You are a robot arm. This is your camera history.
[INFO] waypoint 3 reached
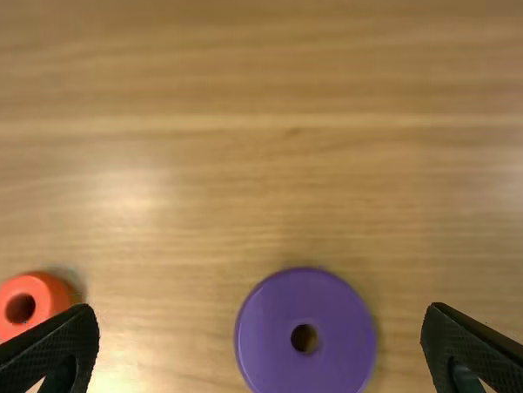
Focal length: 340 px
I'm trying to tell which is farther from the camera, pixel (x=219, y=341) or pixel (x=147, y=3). Pixel (x=147, y=3) is more distant.
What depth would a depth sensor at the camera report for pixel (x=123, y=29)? Estimated at 271 millimeters.
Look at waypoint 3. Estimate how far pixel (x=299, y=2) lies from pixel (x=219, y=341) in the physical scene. 258 millimeters
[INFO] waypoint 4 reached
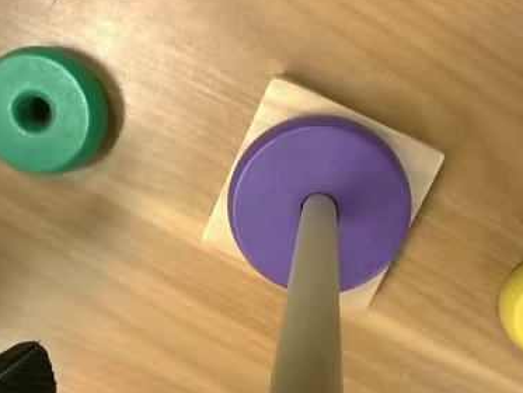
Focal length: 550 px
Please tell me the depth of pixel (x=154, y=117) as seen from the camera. 262 millimeters from the camera.
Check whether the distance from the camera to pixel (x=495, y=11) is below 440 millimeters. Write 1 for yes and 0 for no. 1
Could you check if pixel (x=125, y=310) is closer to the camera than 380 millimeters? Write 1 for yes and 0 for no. 1
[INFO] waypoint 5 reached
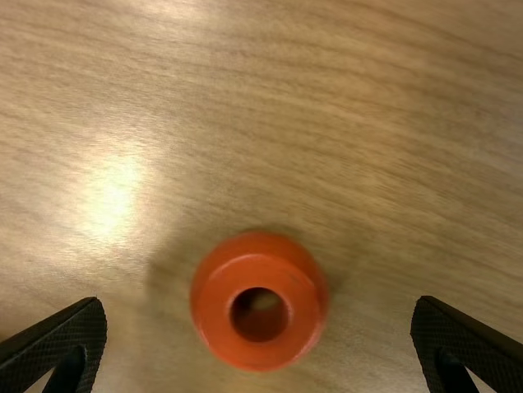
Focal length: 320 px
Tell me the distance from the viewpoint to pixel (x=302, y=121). Close to 103 millimeters.
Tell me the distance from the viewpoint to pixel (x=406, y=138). It's about 103 millimeters away.
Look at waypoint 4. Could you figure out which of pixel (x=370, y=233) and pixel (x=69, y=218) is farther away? Pixel (x=69, y=218), by depth.
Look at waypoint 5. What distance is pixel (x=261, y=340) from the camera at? Roughly 94 millimeters.
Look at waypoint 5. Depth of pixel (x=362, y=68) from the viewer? Close to 100 millimeters.
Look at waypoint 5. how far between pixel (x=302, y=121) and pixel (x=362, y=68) Somewhere around 25 millimeters.
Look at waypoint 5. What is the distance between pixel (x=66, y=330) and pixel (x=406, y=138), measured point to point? Roughly 111 millimeters in a straight line.
